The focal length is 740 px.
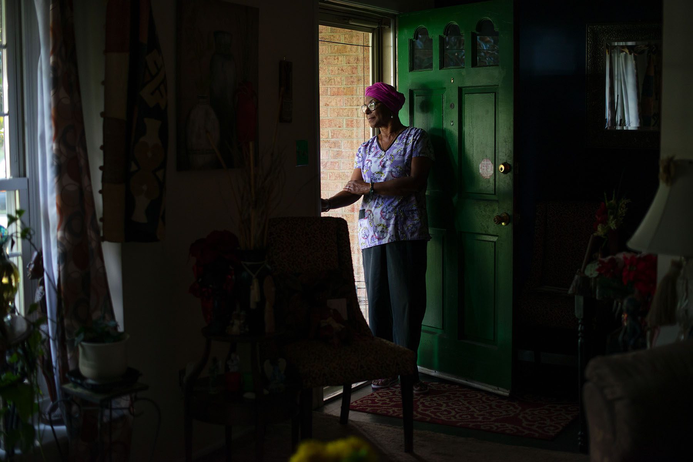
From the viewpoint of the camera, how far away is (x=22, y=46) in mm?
2672

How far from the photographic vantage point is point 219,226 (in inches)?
132

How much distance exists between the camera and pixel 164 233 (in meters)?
2.83

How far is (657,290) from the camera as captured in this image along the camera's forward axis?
2523 millimetres

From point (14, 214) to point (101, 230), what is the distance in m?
0.30

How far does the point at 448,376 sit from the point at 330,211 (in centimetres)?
123

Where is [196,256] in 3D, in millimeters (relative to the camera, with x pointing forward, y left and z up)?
(2750, 561, -95)

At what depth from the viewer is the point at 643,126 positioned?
3.68 metres

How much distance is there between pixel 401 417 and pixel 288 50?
1962 mm

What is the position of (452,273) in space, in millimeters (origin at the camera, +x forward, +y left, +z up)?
(4305, -619, -251)

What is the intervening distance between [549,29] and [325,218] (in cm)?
211

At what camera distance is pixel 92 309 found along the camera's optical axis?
2668mm

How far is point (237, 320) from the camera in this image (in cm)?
276

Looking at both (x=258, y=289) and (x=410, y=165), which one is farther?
(x=410, y=165)

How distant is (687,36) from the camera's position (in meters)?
2.56

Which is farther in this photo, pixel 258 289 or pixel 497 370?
pixel 497 370

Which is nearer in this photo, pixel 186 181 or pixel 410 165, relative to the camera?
pixel 186 181

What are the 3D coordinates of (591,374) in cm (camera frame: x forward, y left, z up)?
(195, -65, -38)

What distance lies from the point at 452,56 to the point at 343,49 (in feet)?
2.13

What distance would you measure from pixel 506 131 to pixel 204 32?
1.72 meters

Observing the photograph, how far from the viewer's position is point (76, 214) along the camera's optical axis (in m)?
2.62

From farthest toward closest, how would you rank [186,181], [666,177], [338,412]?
[338,412] → [186,181] → [666,177]

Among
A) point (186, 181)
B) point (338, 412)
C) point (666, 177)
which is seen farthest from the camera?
point (338, 412)
